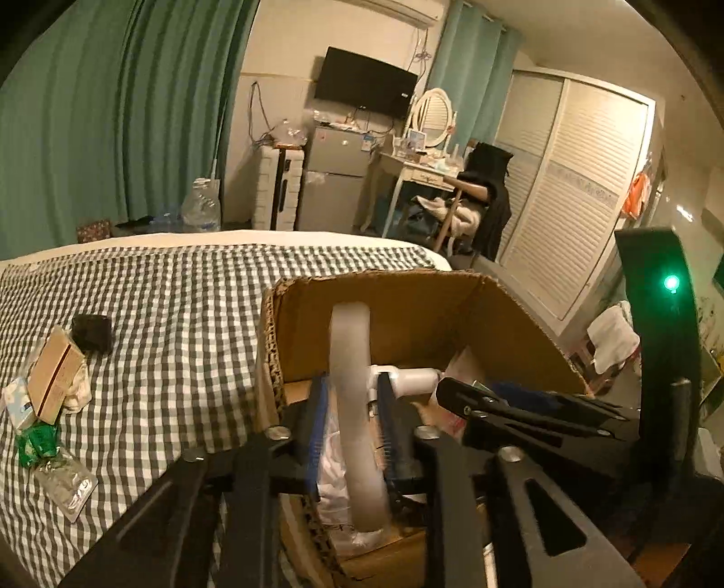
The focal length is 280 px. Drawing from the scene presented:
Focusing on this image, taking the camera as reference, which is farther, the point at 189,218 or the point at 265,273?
the point at 189,218

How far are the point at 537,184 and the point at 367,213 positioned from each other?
146.2 centimetres

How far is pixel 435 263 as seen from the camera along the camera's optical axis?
24.85 inches

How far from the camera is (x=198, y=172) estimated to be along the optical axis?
1640 mm

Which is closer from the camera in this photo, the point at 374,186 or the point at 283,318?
the point at 283,318

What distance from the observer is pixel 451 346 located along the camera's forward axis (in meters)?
0.37

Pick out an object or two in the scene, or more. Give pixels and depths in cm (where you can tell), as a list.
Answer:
- green wrapper (38, 443)
- checked bed (180, 316): 33.8 cm
- cardboard box (408, 313): 30.4 cm
- white tube (351, 389)
- brown carton (54, 371)
- black block (91, 332)

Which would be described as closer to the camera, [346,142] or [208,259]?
[208,259]

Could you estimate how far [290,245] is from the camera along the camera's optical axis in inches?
21.05

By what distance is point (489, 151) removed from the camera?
6.089 ft

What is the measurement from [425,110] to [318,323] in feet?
7.30

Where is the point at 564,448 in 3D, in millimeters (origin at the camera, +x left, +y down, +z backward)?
(-70, 45, -62)

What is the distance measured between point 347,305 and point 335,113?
1.97 m

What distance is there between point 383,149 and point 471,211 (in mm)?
888

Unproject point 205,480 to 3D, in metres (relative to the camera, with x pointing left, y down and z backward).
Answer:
(0.041, 0.049, -0.061)

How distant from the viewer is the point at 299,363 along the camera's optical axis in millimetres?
288

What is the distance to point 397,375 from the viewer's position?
0.31m

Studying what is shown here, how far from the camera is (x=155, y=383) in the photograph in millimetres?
256
